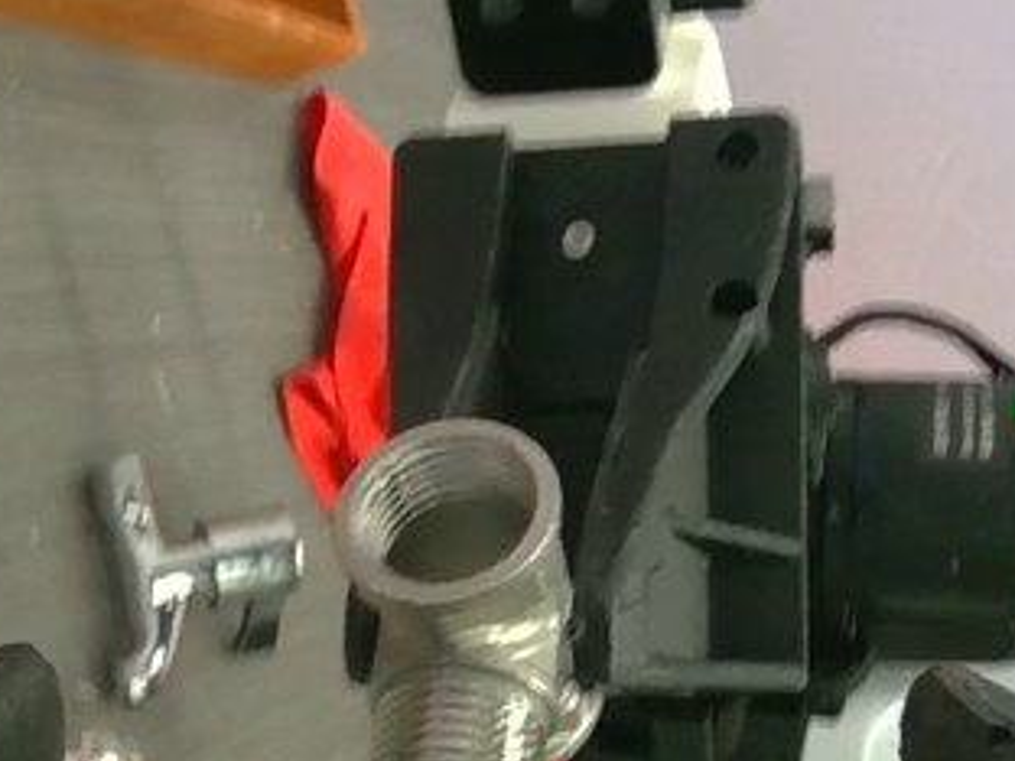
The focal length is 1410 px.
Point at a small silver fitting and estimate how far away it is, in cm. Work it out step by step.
Location: (453, 495)
Opposite edges: (379, 638), (570, 614)
Span in pixels = √((570 - 379)² + (638 - 614)²) = 193 px
Physical span ≈ 2.2 cm
Distance from the camera = focal length · physical span / span in pixels = 1410 · 2.2 / 193 = 16.1 cm
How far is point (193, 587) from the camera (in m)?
0.454
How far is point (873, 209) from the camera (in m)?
0.767
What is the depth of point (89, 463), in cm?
45.4
